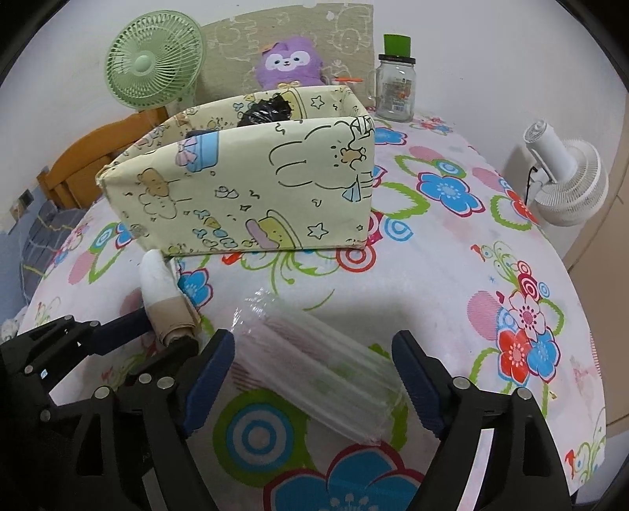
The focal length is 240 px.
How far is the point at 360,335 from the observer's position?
0.452 ft

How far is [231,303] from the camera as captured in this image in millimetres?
158

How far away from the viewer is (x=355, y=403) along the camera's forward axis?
11.3cm

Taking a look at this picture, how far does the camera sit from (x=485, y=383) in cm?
10.6

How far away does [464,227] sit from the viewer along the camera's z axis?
189 millimetres

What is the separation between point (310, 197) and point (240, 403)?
0.12m

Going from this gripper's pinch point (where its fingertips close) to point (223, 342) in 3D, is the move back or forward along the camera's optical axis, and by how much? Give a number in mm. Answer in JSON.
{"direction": "back", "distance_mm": 29}

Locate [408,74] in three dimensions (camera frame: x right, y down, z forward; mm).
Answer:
(176, -359, 311)

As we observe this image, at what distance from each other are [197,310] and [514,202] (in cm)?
35.8

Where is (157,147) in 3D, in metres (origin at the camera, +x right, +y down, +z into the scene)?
(-0.151, -0.119, 0.178)

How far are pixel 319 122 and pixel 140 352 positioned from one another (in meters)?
0.19

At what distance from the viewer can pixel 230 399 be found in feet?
0.38

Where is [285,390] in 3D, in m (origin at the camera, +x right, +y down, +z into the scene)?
(-0.015, 0.066, 0.120)

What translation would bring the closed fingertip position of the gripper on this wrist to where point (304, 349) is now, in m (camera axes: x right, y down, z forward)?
(-0.006, 0.010, 0.006)

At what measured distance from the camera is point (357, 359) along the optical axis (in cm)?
12.8

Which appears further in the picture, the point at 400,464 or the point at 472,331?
the point at 472,331

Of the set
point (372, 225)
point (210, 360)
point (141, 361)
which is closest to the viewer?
point (210, 360)

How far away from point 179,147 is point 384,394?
17.7cm

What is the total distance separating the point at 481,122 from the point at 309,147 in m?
0.66

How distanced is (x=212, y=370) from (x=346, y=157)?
4.68 inches

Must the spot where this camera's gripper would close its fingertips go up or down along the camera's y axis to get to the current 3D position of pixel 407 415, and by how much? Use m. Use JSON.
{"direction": "down", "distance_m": 0.041}

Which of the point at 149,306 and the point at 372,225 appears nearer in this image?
the point at 149,306

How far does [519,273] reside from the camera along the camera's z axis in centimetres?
15.1

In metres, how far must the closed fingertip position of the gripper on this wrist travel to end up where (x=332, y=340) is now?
0.01

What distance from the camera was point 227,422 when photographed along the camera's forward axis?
0.11 meters

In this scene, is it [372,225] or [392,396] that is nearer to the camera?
[392,396]

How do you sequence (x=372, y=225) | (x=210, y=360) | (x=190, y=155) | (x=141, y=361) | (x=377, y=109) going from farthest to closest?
(x=377, y=109) > (x=372, y=225) > (x=141, y=361) > (x=190, y=155) > (x=210, y=360)
